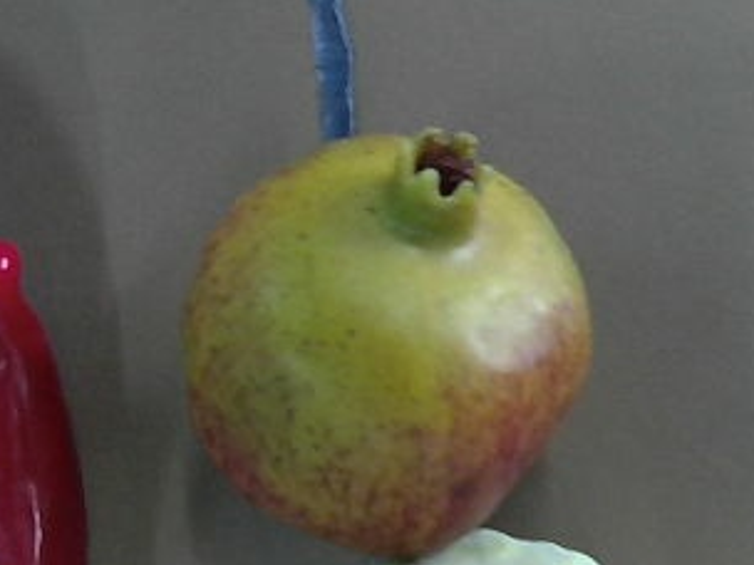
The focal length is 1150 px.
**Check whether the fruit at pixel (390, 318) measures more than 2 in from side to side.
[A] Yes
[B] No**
A

